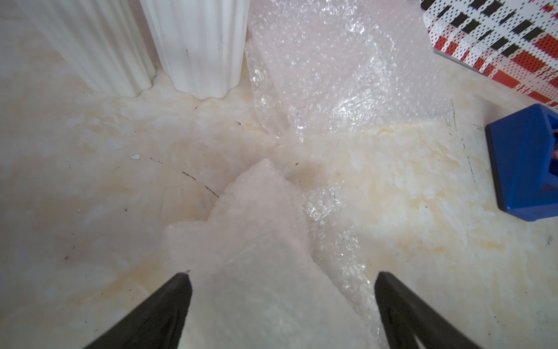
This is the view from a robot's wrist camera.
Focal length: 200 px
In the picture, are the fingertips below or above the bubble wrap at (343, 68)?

Below.

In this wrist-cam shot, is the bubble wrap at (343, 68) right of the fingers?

Yes.

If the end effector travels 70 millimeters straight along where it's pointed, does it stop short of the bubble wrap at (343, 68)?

Yes.

